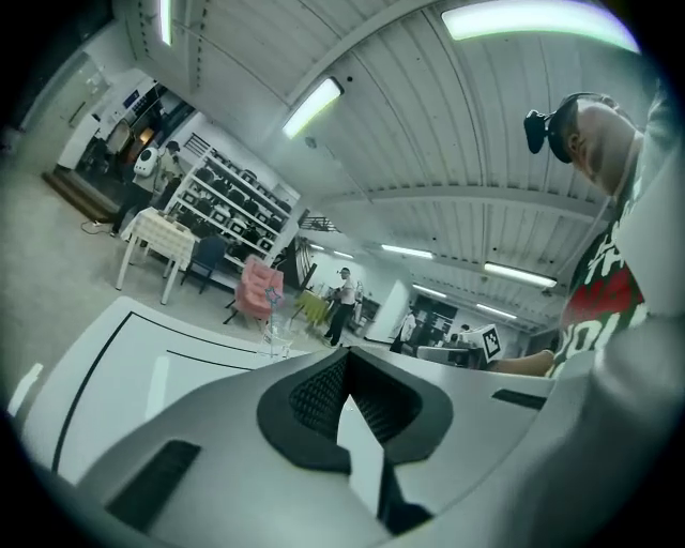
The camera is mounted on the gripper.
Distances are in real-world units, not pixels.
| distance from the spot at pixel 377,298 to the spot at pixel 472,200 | 3.65 m |
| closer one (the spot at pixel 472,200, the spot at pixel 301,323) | the spot at pixel 472,200 |
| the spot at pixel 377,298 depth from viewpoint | 4.77 m |
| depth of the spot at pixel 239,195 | 2.42 m |
